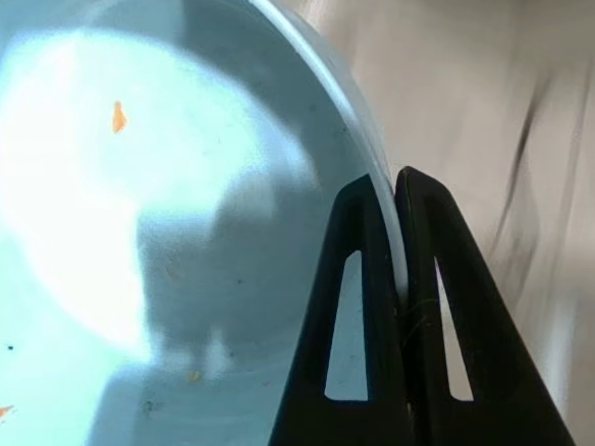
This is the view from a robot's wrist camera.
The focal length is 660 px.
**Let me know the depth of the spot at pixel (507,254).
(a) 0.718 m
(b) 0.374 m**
a

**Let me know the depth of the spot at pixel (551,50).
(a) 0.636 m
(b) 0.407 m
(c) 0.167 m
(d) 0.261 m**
a

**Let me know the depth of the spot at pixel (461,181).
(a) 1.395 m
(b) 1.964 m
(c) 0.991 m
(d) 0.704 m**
d

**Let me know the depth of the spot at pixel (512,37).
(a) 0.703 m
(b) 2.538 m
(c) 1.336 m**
a

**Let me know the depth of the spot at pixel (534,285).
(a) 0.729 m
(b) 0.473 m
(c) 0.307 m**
a

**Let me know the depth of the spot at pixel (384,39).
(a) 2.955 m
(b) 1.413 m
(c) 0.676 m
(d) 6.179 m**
c

